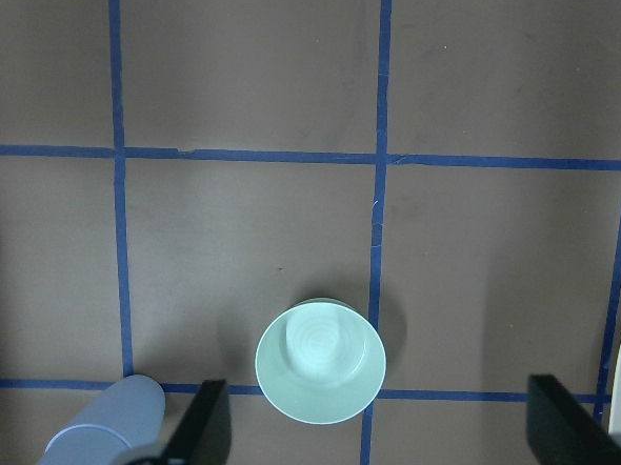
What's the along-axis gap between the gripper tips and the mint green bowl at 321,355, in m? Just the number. 0.317
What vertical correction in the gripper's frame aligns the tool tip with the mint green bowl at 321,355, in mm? 120 down
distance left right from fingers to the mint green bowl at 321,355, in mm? 30 to the left
